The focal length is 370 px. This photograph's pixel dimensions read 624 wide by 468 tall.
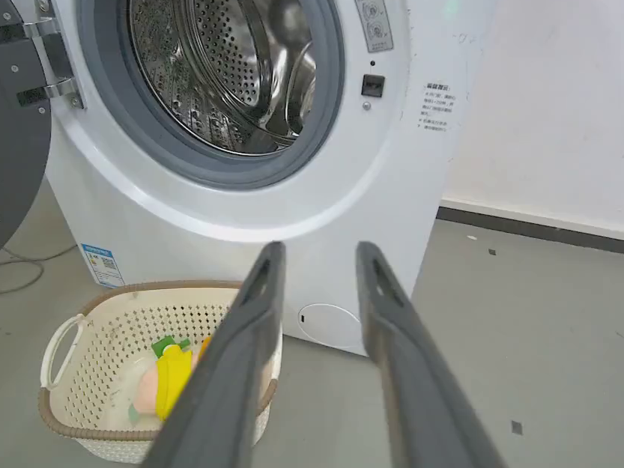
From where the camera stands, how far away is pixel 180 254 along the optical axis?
62.1 cm

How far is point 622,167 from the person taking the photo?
80.9 cm

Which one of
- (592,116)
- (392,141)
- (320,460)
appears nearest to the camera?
(392,141)

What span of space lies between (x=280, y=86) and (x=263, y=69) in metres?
0.05

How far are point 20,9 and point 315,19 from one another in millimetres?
379

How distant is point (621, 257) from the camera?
0.92 meters

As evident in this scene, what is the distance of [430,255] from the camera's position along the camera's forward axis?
0.91 m

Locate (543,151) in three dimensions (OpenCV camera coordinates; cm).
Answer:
(53.8, -19.1, 84.1)

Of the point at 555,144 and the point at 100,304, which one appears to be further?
the point at 555,144

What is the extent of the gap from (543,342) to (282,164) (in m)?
0.63

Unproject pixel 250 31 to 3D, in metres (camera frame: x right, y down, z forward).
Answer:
(-0.128, -0.423, 0.760)

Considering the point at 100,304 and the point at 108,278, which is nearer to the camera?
the point at 100,304

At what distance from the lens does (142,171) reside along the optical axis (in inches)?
21.99

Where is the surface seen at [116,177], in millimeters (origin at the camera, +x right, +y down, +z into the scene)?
(-303, -88, 569)

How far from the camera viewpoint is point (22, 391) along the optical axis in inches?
23.92

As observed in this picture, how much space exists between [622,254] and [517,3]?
2.254 ft

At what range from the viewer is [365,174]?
454 millimetres

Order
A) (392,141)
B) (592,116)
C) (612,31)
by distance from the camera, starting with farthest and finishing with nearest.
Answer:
(592,116) → (612,31) → (392,141)

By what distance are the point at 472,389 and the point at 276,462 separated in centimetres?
35.5

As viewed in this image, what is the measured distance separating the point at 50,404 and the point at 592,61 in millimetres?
1086

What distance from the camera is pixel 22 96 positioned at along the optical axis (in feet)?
1.46

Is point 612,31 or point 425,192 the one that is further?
point 612,31

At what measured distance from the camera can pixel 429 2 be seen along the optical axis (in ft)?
1.04
